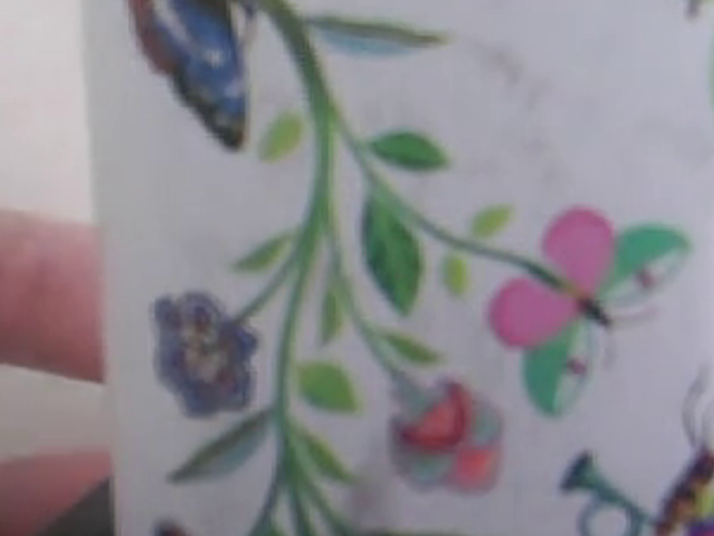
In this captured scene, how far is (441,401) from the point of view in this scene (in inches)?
3.03

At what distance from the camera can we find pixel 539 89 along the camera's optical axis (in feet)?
0.239

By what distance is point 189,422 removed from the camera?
83mm

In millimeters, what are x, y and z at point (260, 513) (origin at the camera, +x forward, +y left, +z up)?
(82, 6, -17)

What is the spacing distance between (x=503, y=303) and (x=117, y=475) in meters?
0.033

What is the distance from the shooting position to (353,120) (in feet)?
0.247

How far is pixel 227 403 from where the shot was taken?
8.2 centimetres

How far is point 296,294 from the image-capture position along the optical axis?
79mm

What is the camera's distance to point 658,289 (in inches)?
2.94

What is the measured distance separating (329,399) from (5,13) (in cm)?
19.2

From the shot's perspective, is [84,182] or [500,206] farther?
[84,182]

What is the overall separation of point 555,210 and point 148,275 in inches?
1.14

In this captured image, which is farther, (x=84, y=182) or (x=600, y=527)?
(x=84, y=182)

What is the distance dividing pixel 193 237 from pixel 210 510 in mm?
19

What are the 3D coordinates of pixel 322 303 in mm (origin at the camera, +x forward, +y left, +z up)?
(78, 2, -2)

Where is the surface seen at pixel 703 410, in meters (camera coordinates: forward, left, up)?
(0.077, -0.023, -0.010)

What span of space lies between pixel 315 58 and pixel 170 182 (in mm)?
14

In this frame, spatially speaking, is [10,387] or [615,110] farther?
[10,387]

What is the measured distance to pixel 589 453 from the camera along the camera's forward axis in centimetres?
7.6

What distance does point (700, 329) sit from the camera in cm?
7.6

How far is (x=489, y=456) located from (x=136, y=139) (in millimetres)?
32
